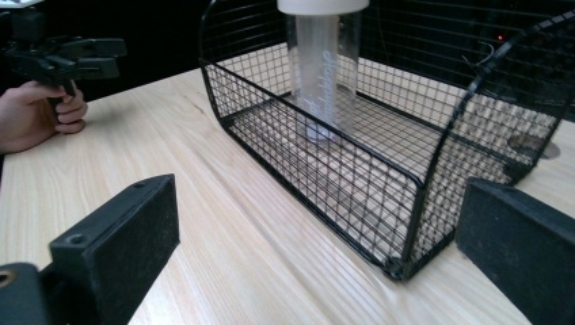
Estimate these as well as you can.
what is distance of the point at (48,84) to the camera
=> Close to 360 millimetres.
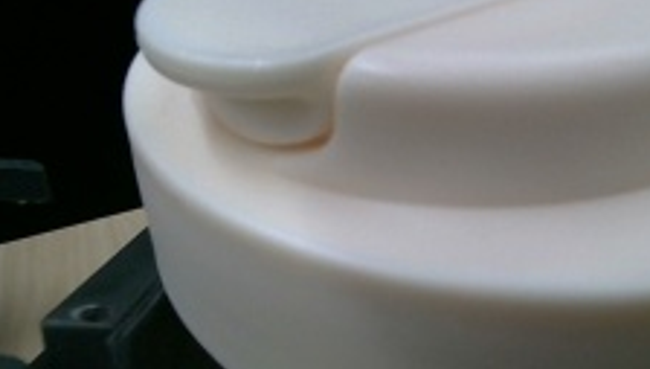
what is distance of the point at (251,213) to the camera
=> Close to 51 millimetres.
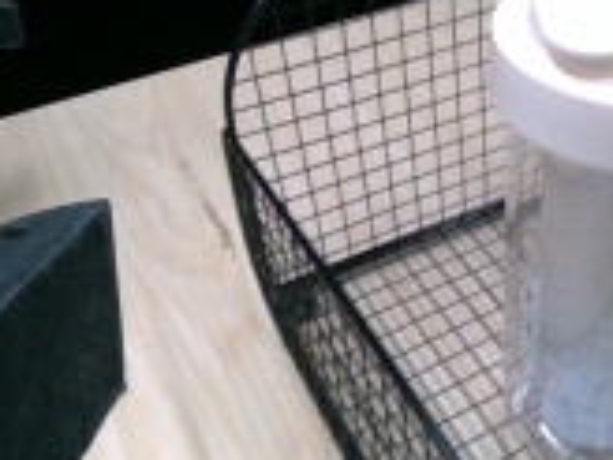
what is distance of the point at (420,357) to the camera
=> Close to 353 millimetres.
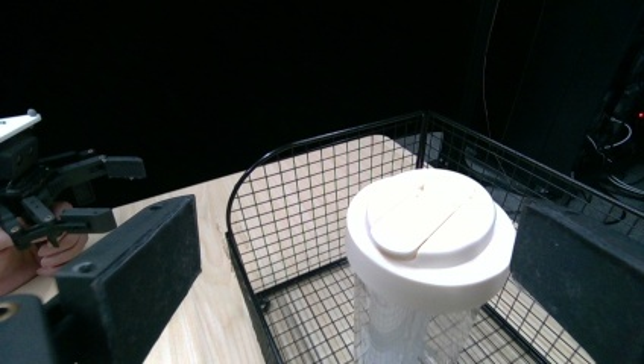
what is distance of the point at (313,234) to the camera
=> Close to 419 millimetres.
